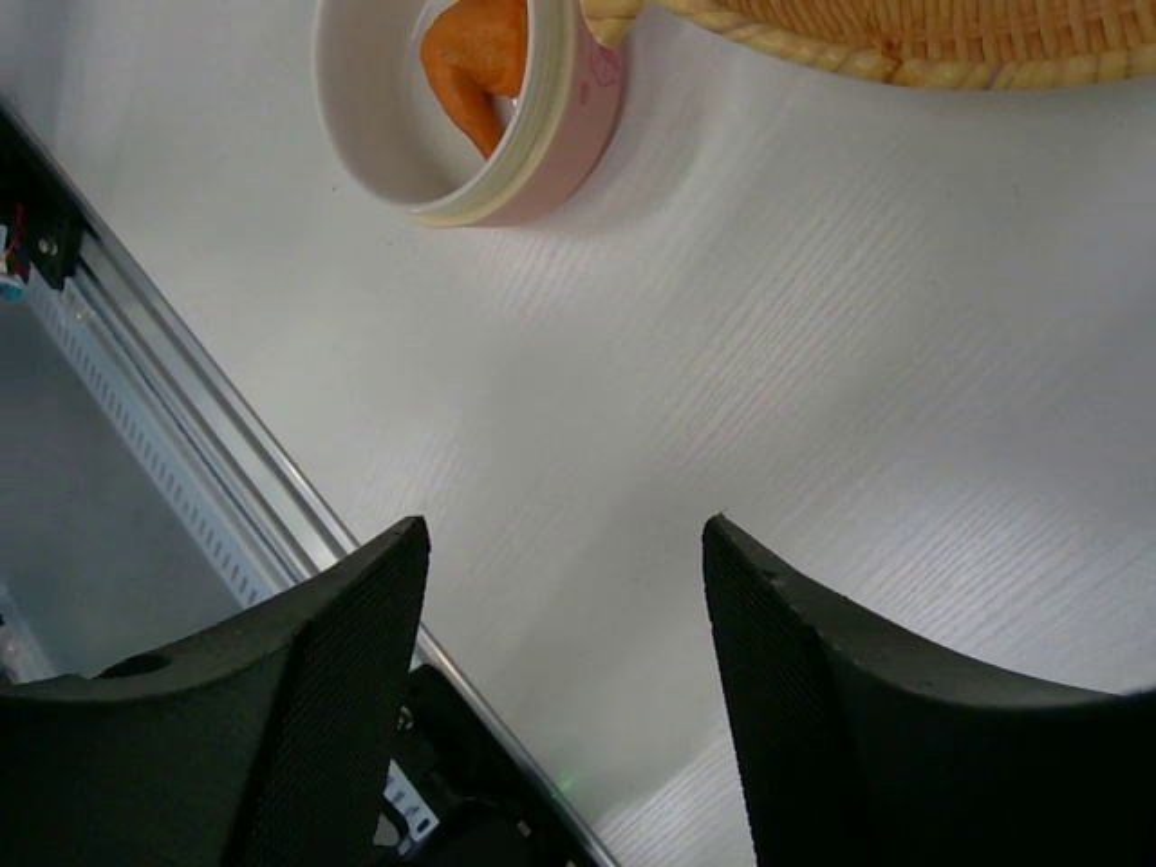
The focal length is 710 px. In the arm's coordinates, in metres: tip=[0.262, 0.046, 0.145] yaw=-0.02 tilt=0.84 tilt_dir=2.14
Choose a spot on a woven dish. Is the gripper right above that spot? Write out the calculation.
Woven dish: at (916, 44)
Where the gripper would land: (757, 432)
Offset right in the picture ≈ 0.047 m
Offset up in the picture ≈ 0.118 m
Picture right, in the arm's axes = (cos(yaw), sin(yaw)) = (cos(-0.02), sin(-0.02)) = (1.000, -0.020)
Picture up, in the arm's axes = (-sin(yaw), cos(yaw)) = (0.020, 1.000)
Move = offset right · picture right + offset up · picture up = 0.047 · (1.000, -0.020) + 0.118 · (0.020, 1.000) = (0.049, 0.117) m
Target = tip + move = (0.262, 0.046) + (0.049, 0.117) = (0.311, 0.163) m
Distance to move = √(0.049² + 0.117²) = 0.127 m
Lined up (within 0.02 m)? 0.127 ≥ 0.02, so no
